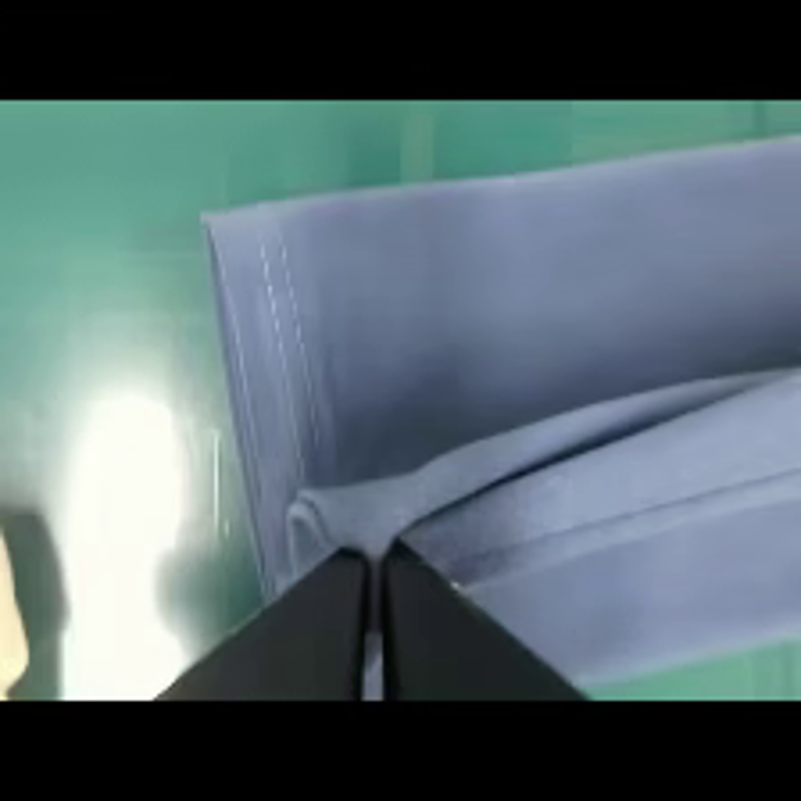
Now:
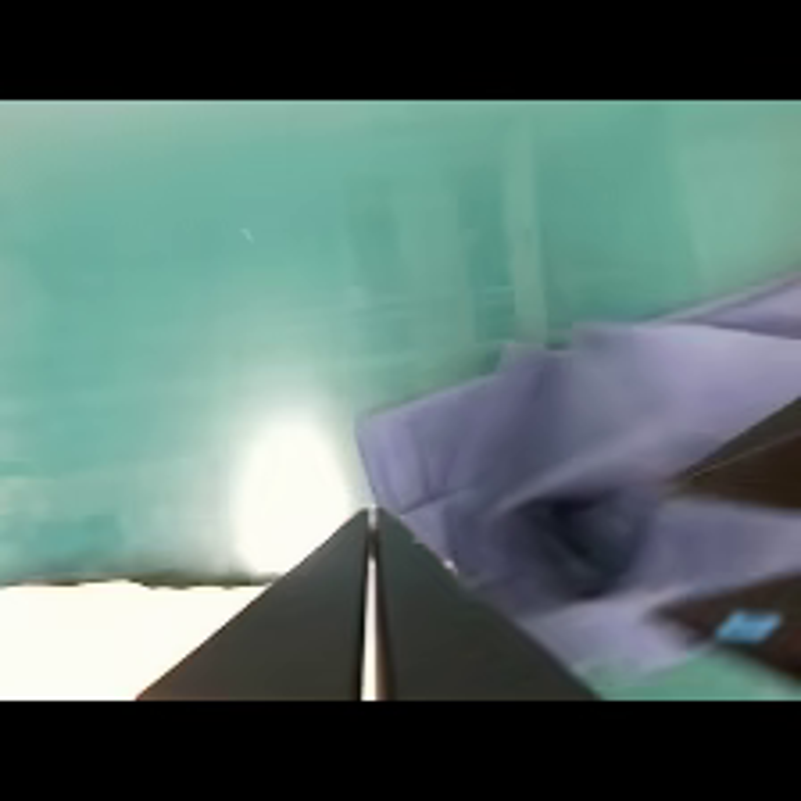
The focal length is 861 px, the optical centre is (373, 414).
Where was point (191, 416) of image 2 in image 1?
out of view
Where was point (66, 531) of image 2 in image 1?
out of view
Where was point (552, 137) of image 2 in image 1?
out of view
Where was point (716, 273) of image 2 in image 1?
out of view
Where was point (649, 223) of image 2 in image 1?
out of view
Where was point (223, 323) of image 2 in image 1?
out of view
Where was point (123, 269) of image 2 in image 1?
out of view
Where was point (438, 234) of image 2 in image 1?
out of view
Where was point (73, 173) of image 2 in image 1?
out of view
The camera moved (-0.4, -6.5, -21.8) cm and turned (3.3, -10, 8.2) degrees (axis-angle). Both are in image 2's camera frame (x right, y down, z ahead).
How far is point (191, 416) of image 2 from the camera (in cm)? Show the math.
In image 1: out of view, so can't triangulate
Estimated depth ≈ 47.1 cm
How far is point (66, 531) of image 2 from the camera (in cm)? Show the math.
In image 1: out of view, so can't triangulate
Estimated depth ≈ 47.1 cm
